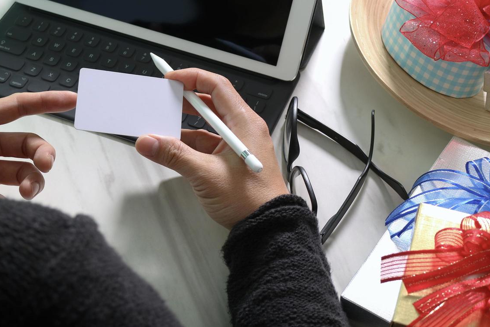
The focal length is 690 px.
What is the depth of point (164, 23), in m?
0.723
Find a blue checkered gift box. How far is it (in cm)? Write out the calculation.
Pixel: (425, 64)
Opposite edges: (384, 25), (476, 94)
Span in pixels = √((476 − 384)² + (94 − 25)²) = 115 px
Real span ≈ 11.4 cm
Depth = focal length × real span / span in pixels = 690 × 11.4 / 115 = 68.4 cm
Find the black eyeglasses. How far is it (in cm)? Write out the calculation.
Pixel: (343, 142)
Opposite edges: (285, 119), (406, 198)
Span in pixels = √((406 − 285)² + (198 − 119)²) = 145 px
Real span ≈ 14.0 cm
Depth = focal length × real span / span in pixels = 690 × 14.0 / 145 = 66.6 cm
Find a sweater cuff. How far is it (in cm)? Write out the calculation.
Pixel: (270, 222)
Opposite edges: (222, 246), (308, 205)
Span in pixels = √((308 − 222)² + (246 − 205)²) = 95 px
Real span ≈ 7.8 cm
Depth = focal length × real span / span in pixels = 690 × 7.8 / 95 = 56.7 cm
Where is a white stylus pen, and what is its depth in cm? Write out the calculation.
Pixel: (213, 120)
Opposite edges: (150, 53), (260, 171)
Span in pixels = √((260 − 150)² + (171 − 53)²) = 161 px
Real span ≈ 13.8 cm
Depth = focal length × real span / span in pixels = 690 × 13.8 / 161 = 59.1 cm
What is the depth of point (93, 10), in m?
0.738
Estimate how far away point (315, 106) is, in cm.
72.4
